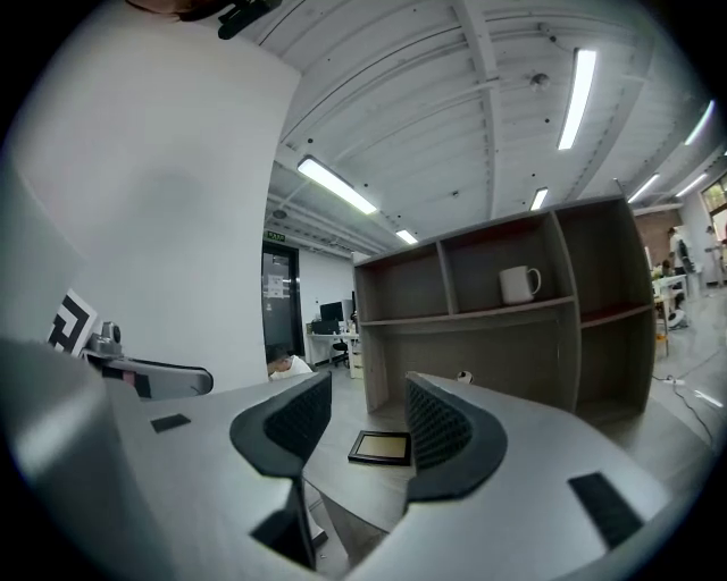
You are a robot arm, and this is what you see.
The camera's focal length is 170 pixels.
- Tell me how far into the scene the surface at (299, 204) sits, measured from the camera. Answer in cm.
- 261.4 cm
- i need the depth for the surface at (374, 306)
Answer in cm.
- 68.4 cm
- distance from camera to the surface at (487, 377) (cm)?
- 45.0 cm
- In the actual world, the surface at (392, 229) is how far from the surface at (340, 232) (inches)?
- 44.4 in
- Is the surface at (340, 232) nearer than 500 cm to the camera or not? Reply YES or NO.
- YES
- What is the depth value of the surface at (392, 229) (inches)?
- 140.3 in
